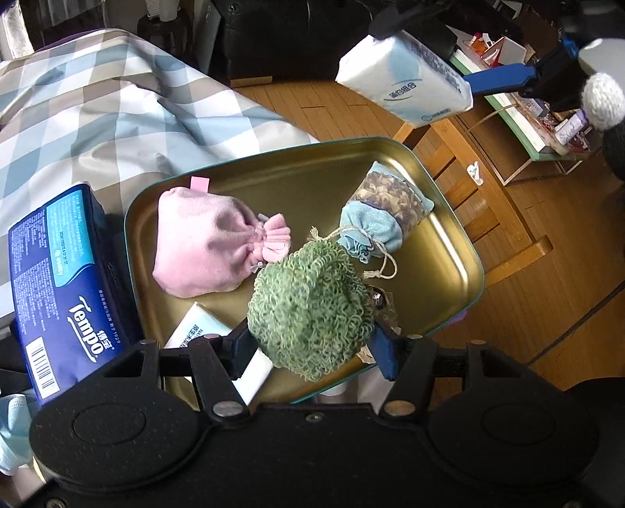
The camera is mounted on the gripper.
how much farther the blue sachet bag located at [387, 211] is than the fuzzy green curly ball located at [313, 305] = 14.6 cm.
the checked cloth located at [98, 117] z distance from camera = 26.9 cm.
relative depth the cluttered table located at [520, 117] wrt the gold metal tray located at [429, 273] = 57.0 cm.
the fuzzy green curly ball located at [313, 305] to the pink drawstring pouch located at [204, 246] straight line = 11.6 cm.
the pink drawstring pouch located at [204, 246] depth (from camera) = 19.5 cm.
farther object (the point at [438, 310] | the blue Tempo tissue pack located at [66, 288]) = The point at [438, 310].
